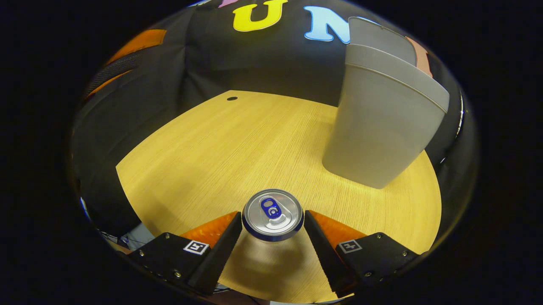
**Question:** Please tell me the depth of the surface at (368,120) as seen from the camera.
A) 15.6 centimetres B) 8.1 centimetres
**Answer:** A) 15.6 centimetres

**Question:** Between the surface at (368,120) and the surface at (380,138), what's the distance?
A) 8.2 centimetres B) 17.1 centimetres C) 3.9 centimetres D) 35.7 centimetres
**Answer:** C) 3.9 centimetres

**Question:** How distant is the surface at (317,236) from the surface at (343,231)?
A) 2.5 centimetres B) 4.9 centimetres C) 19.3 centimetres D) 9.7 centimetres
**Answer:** A) 2.5 centimetres

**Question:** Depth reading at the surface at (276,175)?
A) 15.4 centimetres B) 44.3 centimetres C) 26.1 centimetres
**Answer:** C) 26.1 centimetres

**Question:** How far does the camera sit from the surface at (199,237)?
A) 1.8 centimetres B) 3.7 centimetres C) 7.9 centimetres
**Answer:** C) 7.9 centimetres

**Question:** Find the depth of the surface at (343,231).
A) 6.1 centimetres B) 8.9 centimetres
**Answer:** B) 8.9 centimetres

